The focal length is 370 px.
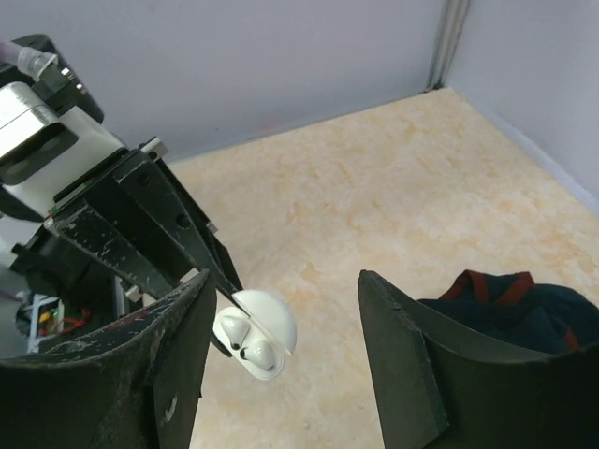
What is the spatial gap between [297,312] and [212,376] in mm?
136

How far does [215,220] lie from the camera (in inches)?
24.21

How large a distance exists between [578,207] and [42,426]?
732mm

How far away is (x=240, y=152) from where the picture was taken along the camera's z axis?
0.71 m

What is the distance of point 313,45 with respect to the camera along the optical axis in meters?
0.70

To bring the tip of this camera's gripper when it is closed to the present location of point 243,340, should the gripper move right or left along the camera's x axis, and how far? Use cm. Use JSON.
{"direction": "left", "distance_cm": 2.7}

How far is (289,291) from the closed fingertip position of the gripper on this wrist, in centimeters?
38.6

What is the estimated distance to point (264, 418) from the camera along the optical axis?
0.43 metres

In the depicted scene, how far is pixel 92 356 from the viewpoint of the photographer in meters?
0.07

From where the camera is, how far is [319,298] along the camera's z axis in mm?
519

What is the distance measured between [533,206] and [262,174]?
18.23 inches

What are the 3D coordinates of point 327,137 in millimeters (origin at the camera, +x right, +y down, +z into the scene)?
(55, -180, 728)

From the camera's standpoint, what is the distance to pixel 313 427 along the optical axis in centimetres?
42.1

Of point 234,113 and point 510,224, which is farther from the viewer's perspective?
point 234,113

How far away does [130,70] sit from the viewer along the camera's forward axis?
24.47 inches

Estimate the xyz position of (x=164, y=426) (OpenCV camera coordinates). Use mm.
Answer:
(-33, 48, 88)

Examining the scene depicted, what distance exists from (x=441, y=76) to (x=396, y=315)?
875mm

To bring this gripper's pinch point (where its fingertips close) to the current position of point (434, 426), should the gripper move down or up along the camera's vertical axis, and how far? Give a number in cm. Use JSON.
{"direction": "down", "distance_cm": 2.0}

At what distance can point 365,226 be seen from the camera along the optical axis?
59.0cm

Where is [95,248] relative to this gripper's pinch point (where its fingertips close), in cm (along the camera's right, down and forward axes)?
(-10.8, -0.9, 5.0)

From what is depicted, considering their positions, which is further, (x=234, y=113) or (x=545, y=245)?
(x=234, y=113)

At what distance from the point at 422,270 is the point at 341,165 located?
9.86 inches

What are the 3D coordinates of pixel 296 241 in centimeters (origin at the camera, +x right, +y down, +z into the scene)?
(-0.5, 2.2, 57.9)

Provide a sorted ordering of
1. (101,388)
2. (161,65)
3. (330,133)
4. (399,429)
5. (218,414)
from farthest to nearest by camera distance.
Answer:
(330,133)
(161,65)
(218,414)
(399,429)
(101,388)

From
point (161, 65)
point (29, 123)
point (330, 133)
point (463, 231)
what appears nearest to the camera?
point (29, 123)

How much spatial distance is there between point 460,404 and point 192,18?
2.230 feet
